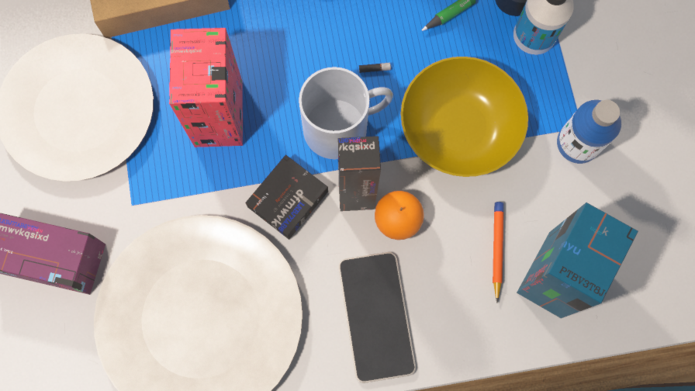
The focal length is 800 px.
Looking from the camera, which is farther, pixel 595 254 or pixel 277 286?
pixel 277 286

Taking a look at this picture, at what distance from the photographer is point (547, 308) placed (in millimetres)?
1026

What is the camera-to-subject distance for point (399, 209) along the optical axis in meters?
1.01

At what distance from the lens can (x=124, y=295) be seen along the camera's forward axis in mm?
1026

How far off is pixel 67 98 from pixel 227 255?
31.8 centimetres

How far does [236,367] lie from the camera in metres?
1.01

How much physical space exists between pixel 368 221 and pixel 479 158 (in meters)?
0.17

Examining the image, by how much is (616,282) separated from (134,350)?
0.63 meters

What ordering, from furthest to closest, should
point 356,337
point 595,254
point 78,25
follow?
point 78,25 → point 356,337 → point 595,254

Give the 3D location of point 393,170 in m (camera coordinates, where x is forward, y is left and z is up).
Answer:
(1.084, -0.063, 0.034)

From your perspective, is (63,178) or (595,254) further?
(63,178)

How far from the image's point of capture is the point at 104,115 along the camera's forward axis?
1.09m

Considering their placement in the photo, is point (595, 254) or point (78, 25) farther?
point (78, 25)

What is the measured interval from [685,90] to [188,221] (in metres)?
0.71

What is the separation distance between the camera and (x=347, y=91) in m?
1.06

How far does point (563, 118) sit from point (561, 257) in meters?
0.29

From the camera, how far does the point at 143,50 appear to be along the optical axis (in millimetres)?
1123

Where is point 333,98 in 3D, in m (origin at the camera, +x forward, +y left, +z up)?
(1.098, 0.020, 0.133)

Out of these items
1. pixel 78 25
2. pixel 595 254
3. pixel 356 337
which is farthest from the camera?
pixel 78 25

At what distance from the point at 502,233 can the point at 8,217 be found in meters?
0.63

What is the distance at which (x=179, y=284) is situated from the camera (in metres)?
1.04

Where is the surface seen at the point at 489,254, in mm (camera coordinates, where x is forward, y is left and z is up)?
(1056, -188, -78)

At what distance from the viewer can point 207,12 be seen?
1.13 metres
